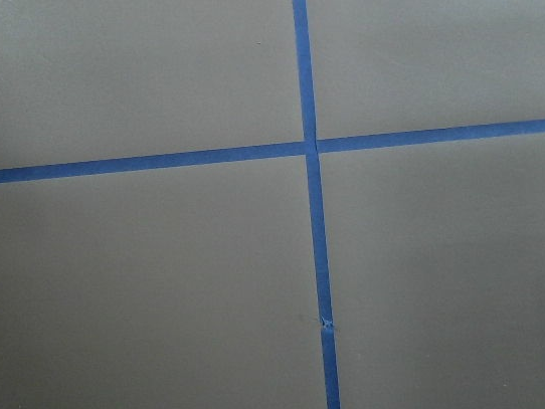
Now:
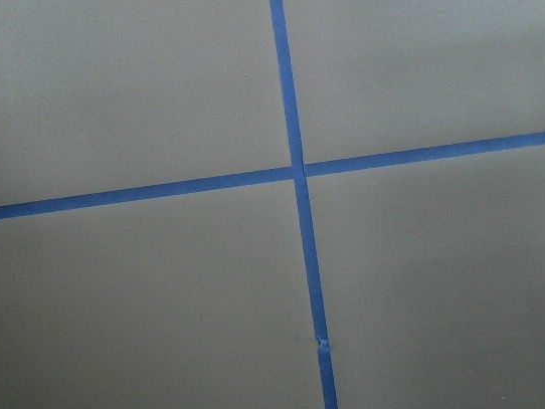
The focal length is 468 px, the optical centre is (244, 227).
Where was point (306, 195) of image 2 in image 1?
[317, 172]
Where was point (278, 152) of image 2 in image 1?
[290, 126]
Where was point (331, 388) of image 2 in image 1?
[332, 369]
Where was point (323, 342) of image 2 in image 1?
[327, 322]
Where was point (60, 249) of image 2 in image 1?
[61, 217]
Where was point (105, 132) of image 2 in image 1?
[110, 96]
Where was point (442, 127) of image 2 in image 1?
[461, 107]
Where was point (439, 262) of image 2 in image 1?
[450, 247]
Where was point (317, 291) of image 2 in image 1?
[323, 271]
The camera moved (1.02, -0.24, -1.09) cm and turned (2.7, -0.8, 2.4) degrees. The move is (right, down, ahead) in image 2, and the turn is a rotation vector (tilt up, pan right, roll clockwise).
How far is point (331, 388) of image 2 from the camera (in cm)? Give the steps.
Same point in image 1: (332, 369)
Lens distortion: small
With the camera's turn undone = (332, 369) rotated by (-2.7, 0.8, -2.4) degrees = (347, 390)
Parallax in x = 347 - 331 = 16 px
Pixels from centre = 347 - 244 = 103 px
Depth = (focal length * move right - pixels from centre * move ahead) / parallax = (468 * 1.02 - 103 * (-1.09)) / 16 = (477.36 - (-112.27)) / 16 = 589.63 / 16 = 36.9 cm
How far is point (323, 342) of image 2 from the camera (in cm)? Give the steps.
Same point in image 1: (327, 322)
Lens distortion: small
With the camera's turn undone = (327, 322) rotated by (-2.7, 0.8, -2.4) degrees = (339, 342)
Parallax in x = 339 - 323 = 16 px
Pixels from centre = 339 - 244 = 95 px
Depth = (focal length * move right - pixels from centre * move ahead) / parallax = (468 * 1.02 - 95 * (-1.09)) / 16 = (477.36 - (-103.55)) / 16 = 580.91 / 16 = 36.3 cm
